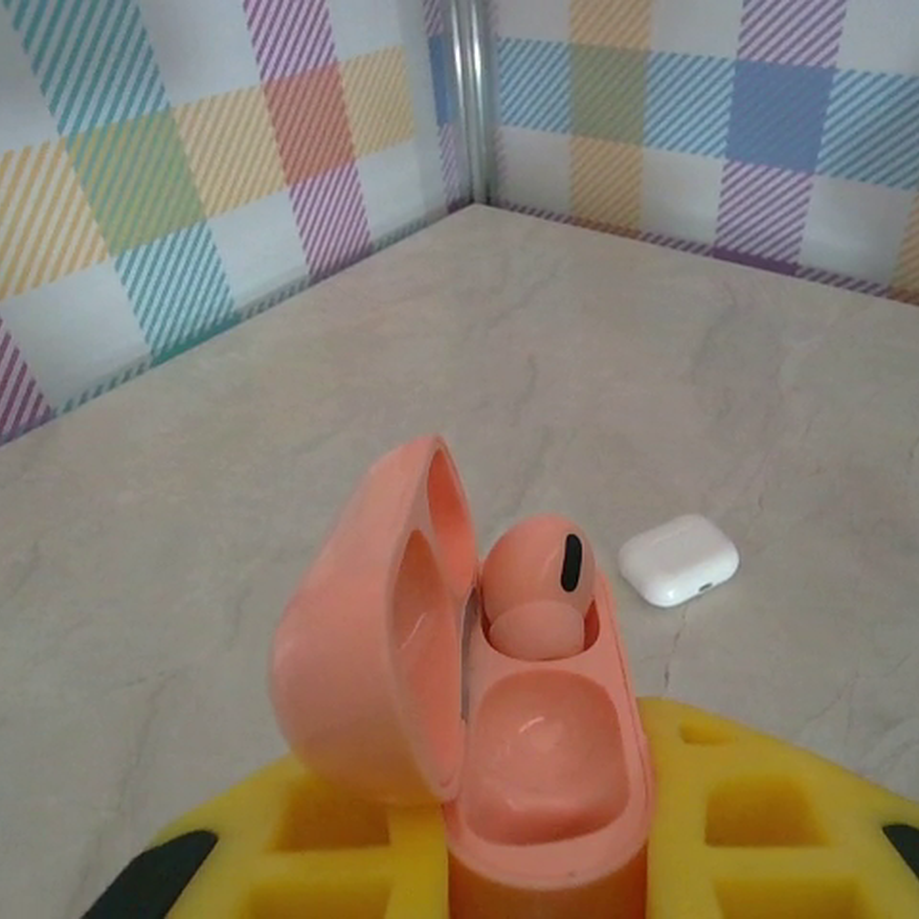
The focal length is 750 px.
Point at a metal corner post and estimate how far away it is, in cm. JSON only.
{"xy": [477, 81], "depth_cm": 80.2}
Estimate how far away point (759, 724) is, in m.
0.334
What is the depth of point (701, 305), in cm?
64.5
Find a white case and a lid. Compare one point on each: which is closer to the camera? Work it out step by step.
White case: at (686, 556), depth ≈ 38.9 cm
Lid: at (366, 651), depth ≈ 6.0 cm
Depths: 6.0 < 38.9
Closer to the camera: lid
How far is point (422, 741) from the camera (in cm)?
6.3
